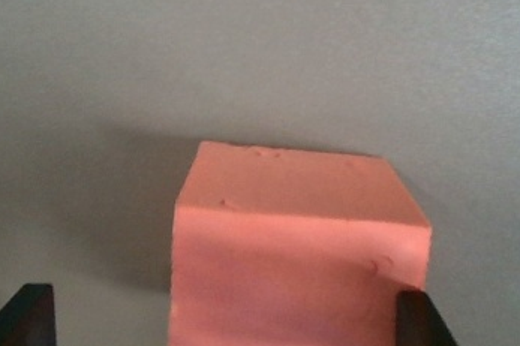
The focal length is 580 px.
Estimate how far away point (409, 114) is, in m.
0.19
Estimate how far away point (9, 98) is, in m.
0.19
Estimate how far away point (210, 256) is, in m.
0.14
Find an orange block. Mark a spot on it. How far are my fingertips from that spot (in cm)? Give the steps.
Where the fingertips would meet: pixel (225, 318), depth ≈ 16.4 cm
Orange block: pixel (298, 243), depth ≈ 14.1 cm
Ahead = object depth − fingertip depth = 14.1 − 16.4 = -2.3 cm
Right of the fingertips ≈ 1.9 cm
Down from the fingertips ≈ -2.7 cm
Total distance = √(ahead² + right² + down²) = √((-2.3)² + 1.9² + (-2.7)²) = 4.0 cm
